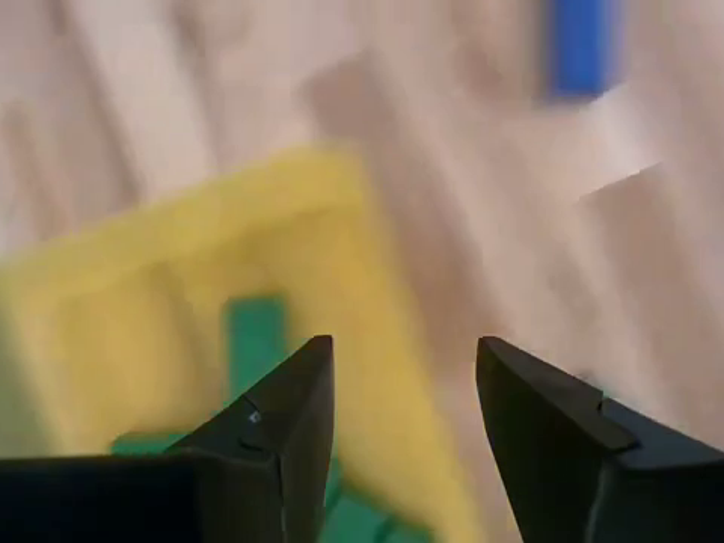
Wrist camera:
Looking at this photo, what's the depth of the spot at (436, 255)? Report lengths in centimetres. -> Roughly 22.3 cm
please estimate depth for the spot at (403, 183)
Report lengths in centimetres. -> Roughly 22.4 cm
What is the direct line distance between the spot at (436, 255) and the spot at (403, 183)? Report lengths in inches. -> Roughly 1.4 in
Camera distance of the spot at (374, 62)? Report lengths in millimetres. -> Roughly 225 mm
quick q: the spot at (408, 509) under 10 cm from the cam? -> No
